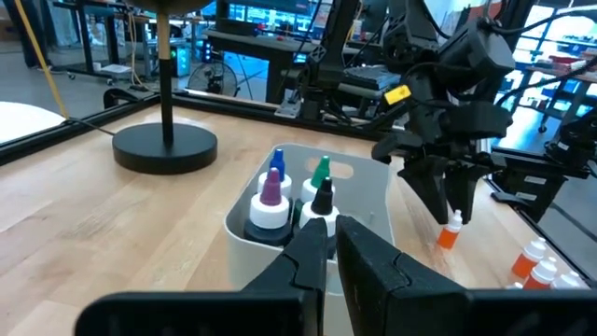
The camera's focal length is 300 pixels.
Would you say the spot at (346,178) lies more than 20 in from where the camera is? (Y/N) N
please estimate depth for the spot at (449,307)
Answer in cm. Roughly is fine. Around 4 cm.
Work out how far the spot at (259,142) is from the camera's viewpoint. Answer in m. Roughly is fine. Roughly 0.59 m from the viewpoint.
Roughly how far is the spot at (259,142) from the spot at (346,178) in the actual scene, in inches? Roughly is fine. Estimated: 10 in.
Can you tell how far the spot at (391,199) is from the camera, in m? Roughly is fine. It's 0.46 m away.
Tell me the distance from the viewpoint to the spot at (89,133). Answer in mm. The spot at (89,133) sits about 511 mm away.
